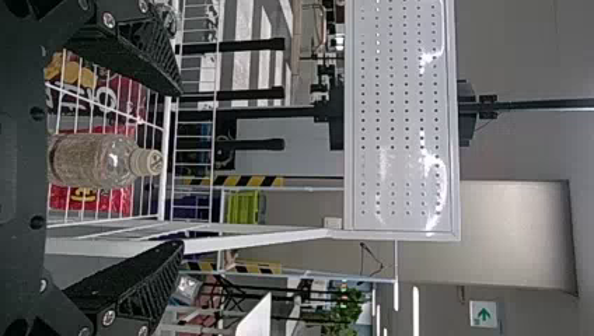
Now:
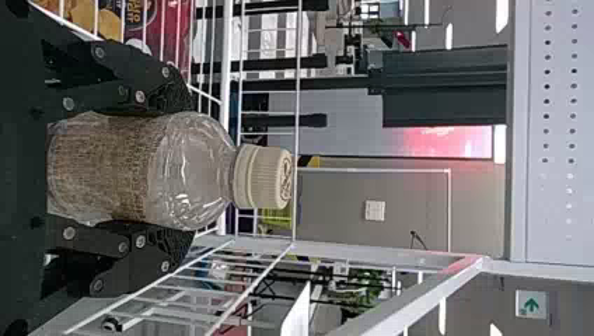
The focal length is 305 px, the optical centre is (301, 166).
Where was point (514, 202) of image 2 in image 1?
[345, 192]
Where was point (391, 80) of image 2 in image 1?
[335, 110]
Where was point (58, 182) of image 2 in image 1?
[59, 166]
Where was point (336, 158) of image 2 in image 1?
[298, 179]
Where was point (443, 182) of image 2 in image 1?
hidden
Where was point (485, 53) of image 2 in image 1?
hidden
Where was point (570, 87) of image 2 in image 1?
[376, 121]
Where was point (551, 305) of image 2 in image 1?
[500, 315]
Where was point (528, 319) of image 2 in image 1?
[481, 328]
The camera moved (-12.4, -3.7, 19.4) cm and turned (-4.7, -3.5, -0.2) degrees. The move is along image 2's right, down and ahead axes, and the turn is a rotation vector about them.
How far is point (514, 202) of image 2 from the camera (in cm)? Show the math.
Match in image 1: (345, 192)
Lens distortion: small
Corrected for the turn = (345, 192) rotated by (4.7, 3.5, 0.2) degrees = (364, 167)
Disparity in x = 364 - 514 = -150 px
Pixels from centre = 364 - 301 = 63 px
Depth = (focal length * move right - pixels from centre * move ahead) / disparity = (305 * (-12.4) - 63 * 19.4) / (-150) = (-3782 - 1222.2) / (-150) = -5004.2 / (-150) = 33.4 cm
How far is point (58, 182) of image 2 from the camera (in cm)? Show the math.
Match in image 1: (59, 166)
Lens distortion: small
Corrected for the turn = (59, 166) rotated by (4.7, 3.5, 0.2) degrees = (87, 141)
Disparity in y = 141 - 182 = -41 px
Pixels from centre = 141 - 166 = -25 px
Depth = (focal length * move down - pixels from centre * move ahead) / disparity = (305 * (-3.7) - (-25) * 19.4) / (-41) = (-1128.5 - (-485)) / (-41) = -643.5 / (-41) = 15.7 cm
